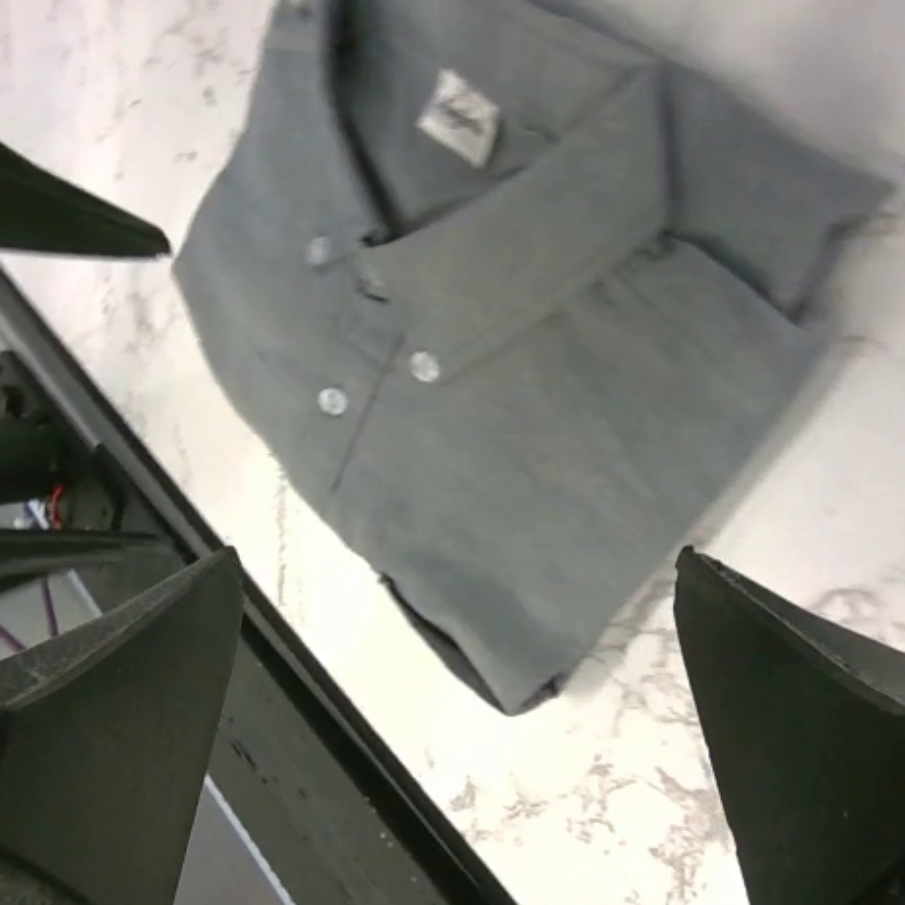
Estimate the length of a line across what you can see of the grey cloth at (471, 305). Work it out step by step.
Real span ≈ 20.6 cm
Edge pixels: (338, 531), (627, 45)
Apparent span = √((627 - 338)² + (531 - 45)²) = 565 px
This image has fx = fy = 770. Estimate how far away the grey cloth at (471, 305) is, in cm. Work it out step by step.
Distance from the camera = focal length · real span / apparent span = 770 · 20.6 / 565 = 28.1 cm
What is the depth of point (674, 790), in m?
0.279
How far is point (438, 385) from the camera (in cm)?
27.6
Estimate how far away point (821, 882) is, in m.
0.090
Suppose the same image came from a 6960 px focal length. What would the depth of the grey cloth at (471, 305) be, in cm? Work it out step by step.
Distance from the camera = focal length · real span / apparent span = 6960 · 20.6 / 565 = 253.8 cm
